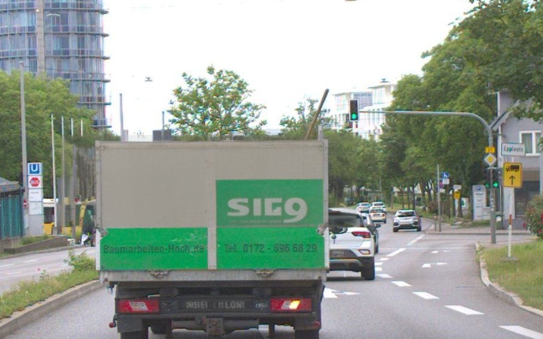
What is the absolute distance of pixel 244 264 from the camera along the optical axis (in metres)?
18.6

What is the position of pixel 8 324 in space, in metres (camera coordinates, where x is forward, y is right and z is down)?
(23.16, -3.00, 1.76)

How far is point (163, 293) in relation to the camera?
1983 cm

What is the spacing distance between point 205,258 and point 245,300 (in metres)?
0.88

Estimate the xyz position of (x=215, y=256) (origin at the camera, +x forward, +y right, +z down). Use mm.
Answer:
(18561, -509, 791)

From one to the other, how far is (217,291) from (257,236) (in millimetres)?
797

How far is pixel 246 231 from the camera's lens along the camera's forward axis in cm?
1859

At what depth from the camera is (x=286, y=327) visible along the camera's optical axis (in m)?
19.9

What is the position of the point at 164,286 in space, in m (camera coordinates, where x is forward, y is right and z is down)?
(18.87, -0.99, 1.07)

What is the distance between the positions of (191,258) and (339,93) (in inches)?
79.7

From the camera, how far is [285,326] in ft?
65.2

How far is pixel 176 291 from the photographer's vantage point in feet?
62.6

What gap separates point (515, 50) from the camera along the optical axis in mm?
48997

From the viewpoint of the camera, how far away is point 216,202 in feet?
61.1

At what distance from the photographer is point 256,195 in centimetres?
1861
